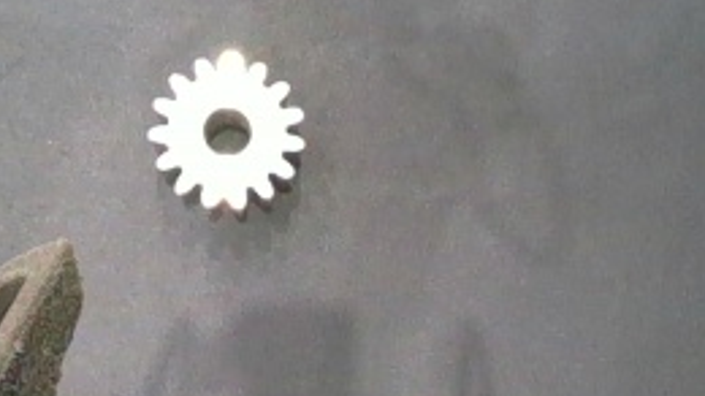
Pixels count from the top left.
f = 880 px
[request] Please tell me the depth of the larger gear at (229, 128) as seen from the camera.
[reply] That's 309 mm.
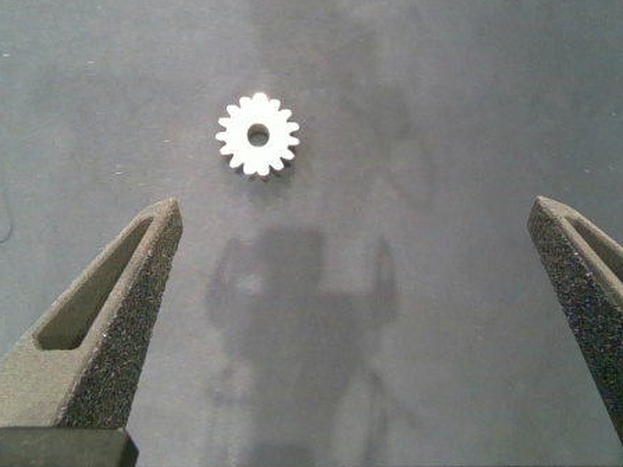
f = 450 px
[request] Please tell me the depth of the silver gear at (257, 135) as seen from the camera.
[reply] That's 300 mm.
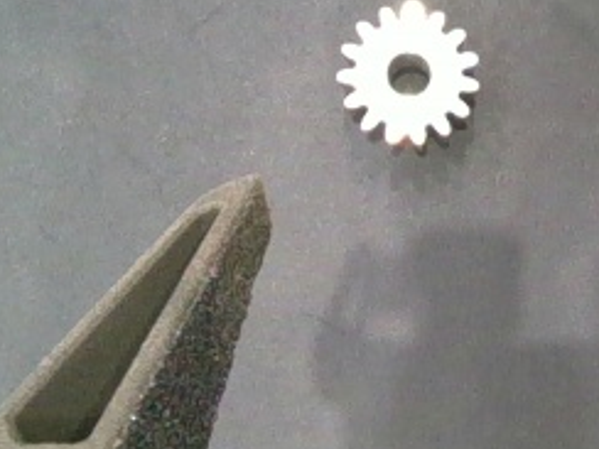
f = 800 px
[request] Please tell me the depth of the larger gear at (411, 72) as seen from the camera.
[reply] That's 303 mm.
